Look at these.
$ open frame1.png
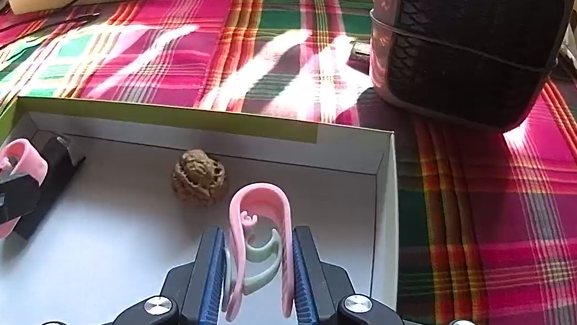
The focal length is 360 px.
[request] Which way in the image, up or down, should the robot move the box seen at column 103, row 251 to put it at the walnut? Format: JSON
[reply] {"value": "up"}
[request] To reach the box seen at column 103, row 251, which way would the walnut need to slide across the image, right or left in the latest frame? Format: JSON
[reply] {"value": "left"}
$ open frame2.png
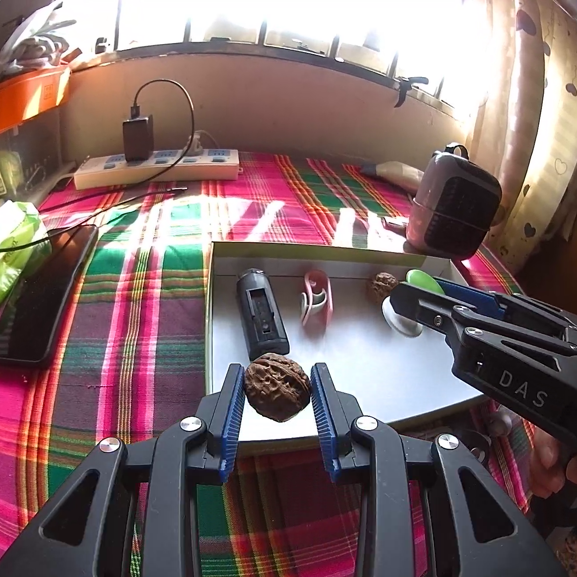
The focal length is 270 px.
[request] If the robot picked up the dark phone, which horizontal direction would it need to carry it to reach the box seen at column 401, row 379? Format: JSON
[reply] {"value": "right"}
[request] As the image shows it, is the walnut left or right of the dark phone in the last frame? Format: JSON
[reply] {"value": "right"}
